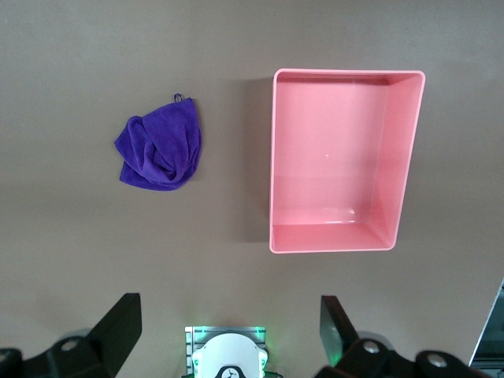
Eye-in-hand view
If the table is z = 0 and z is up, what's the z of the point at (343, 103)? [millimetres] Measured up from the table, the point at (343, 103) is at 0 millimetres.
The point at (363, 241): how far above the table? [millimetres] Relative to the table, the height of the point at (363, 241) is 73 millimetres.
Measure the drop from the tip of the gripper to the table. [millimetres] The tool tip's height over the table is 457 millimetres.
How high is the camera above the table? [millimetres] The camera is 591 millimetres above the table.
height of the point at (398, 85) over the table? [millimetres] Measured up from the table, the point at (398, 85) is at 30 millimetres.
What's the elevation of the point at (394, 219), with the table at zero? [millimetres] The point at (394, 219) is 85 millimetres above the table.
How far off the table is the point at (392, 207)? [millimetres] The point at (392, 207) is 74 millimetres above the table.
